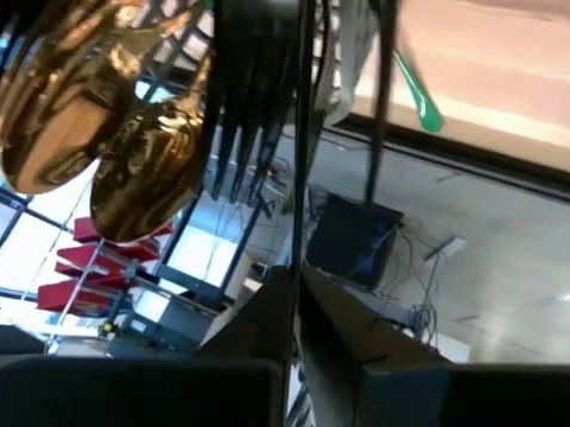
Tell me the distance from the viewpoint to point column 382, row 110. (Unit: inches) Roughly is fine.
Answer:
The camera is 14 inches from point column 382, row 110.
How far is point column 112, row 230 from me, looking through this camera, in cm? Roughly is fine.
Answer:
Its depth is about 15 centimetres.
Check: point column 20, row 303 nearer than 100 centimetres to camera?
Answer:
nope
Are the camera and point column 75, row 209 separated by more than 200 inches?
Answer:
nope
